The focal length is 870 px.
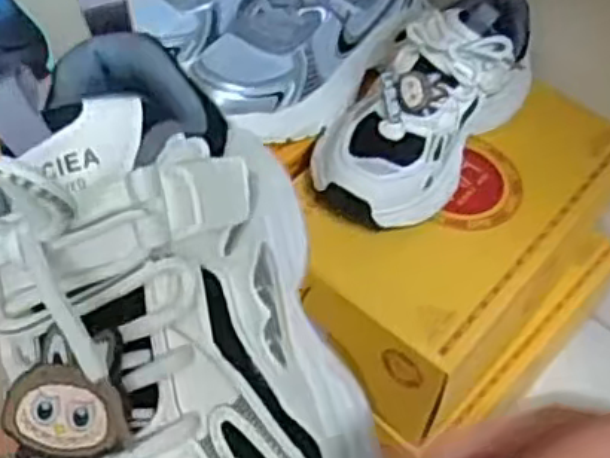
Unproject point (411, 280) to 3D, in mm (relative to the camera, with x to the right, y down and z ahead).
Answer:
(77, 37, 634)

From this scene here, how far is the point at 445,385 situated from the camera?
23.87 inches

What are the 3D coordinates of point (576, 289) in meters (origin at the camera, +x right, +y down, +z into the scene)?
(0.248, 0.055, 0.808)

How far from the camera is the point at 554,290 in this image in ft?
2.512

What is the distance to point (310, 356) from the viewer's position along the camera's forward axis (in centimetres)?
27.3

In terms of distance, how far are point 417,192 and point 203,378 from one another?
0.437 m

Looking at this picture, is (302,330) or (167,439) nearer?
(167,439)

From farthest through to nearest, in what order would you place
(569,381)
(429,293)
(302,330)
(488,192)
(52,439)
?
(569,381), (488,192), (429,293), (302,330), (52,439)

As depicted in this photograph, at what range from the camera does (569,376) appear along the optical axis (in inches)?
37.05

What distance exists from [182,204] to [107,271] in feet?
0.087

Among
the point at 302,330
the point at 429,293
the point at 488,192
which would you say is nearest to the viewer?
the point at 302,330

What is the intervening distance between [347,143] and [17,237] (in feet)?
1.433

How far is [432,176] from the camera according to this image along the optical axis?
0.649 metres

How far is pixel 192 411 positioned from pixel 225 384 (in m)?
0.014

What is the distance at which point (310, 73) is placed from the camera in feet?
2.244

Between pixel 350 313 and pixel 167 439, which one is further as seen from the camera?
pixel 350 313

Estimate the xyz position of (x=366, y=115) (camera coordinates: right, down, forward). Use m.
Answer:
(0.046, -0.085, 0.651)

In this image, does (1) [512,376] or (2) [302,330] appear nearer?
(2) [302,330]

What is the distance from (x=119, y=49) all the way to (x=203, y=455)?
146mm

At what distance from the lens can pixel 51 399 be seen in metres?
0.210

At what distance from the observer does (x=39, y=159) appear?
229 mm

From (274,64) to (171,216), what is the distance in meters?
0.461

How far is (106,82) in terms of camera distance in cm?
29.9
